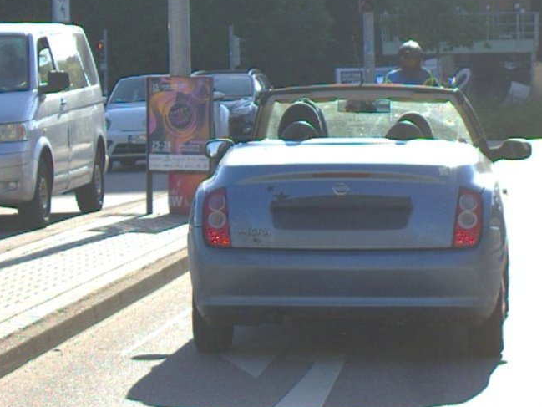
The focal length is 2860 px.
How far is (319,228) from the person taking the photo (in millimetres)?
14343

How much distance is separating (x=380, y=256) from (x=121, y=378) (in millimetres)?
1413

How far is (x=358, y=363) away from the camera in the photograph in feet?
48.4

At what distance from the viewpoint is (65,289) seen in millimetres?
17821

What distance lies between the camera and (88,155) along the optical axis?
2768cm

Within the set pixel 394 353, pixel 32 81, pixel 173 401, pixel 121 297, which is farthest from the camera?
pixel 32 81

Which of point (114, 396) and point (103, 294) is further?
point (103, 294)

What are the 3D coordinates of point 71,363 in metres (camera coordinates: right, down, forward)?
(-1.02, 0.81, 14.63)

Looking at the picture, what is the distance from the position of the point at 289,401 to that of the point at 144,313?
14.8 ft

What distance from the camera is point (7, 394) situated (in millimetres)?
12343

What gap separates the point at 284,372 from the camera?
14.4 metres

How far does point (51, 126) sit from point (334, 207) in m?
12.4

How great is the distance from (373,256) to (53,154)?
12411 millimetres

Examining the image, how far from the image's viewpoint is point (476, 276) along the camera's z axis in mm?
14198

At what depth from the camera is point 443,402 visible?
43.5 ft

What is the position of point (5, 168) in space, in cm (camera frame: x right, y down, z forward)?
(-244, -32, 2620)

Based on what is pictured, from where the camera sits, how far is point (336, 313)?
14.3 metres

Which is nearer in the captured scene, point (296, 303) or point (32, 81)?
point (296, 303)

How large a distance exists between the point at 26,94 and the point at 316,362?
489 inches

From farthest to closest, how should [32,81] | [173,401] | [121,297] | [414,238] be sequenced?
[32,81]
[121,297]
[414,238]
[173,401]

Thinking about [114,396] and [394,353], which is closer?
[114,396]

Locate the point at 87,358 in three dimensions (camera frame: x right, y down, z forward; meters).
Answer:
(-0.96, 0.81, 14.98)

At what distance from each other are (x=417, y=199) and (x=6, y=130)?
12369mm
